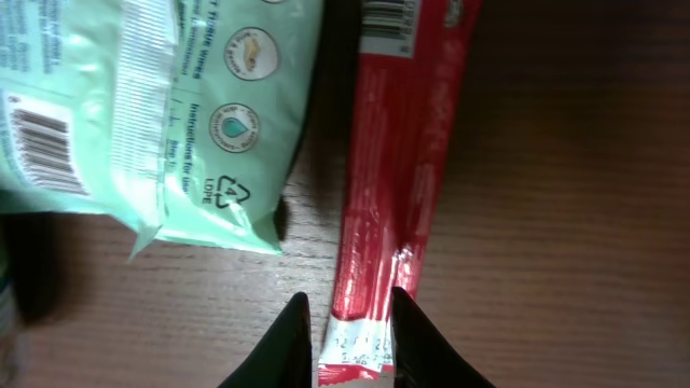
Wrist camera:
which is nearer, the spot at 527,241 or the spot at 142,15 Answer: spot at 142,15
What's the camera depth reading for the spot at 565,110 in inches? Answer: 4.1
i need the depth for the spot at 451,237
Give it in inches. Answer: 4.7
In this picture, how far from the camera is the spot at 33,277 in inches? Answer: 4.9
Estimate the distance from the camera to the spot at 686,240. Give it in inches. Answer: 4.7
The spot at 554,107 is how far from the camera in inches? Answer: 4.1
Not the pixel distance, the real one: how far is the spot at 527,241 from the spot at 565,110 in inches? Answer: 1.7
